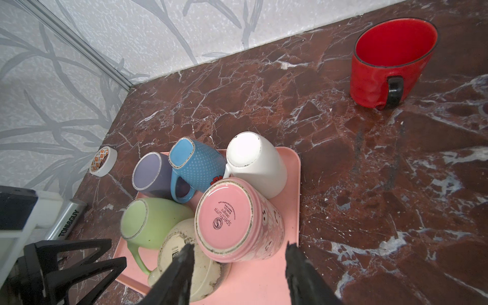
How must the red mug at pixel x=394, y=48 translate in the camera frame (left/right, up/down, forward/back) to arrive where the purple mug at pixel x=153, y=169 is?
left 40.3 cm; down 18.3 cm; forward 5.4 cm
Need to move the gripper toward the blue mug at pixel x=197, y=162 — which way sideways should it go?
left
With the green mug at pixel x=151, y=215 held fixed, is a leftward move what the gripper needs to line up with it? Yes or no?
yes
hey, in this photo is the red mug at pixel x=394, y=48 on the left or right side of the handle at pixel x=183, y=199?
right
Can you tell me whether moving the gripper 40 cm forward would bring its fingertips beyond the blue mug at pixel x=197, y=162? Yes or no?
yes
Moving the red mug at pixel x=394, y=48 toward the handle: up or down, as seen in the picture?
down
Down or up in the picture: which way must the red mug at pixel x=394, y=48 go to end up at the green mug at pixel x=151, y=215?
down
